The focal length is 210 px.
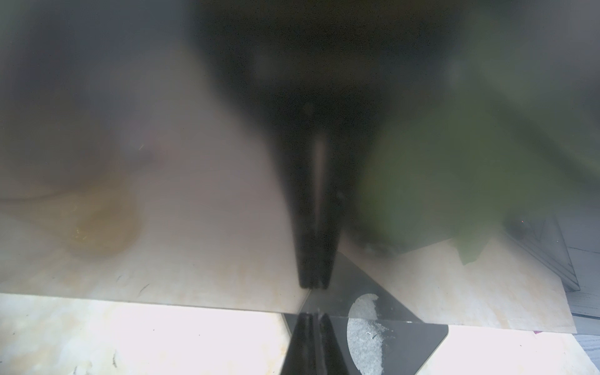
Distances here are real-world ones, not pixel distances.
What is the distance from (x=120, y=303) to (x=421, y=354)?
0.385 m

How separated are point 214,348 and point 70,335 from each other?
0.128 meters

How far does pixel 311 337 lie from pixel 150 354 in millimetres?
225

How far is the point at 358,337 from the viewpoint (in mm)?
276

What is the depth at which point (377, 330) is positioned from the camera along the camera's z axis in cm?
29.1

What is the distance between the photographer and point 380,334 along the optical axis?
0.953 ft

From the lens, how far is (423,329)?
1.058 ft

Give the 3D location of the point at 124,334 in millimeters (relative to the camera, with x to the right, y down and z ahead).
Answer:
(-177, 128, 205)

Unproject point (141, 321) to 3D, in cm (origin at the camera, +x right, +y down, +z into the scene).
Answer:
(-16.7, 12.1, 21.4)

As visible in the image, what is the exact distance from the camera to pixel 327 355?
0.216 feet

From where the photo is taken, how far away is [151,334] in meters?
0.212

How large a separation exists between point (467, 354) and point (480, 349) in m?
0.037

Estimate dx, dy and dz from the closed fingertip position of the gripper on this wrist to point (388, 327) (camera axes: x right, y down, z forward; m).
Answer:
(0.120, 0.128, 0.205)

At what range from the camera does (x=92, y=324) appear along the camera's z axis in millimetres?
200

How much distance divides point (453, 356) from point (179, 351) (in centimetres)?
39.4

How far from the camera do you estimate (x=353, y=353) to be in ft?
0.870

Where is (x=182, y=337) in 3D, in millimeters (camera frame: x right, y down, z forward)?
(-128, 140, 220)

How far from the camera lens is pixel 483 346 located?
1.198ft

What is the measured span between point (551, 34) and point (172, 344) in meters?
0.308
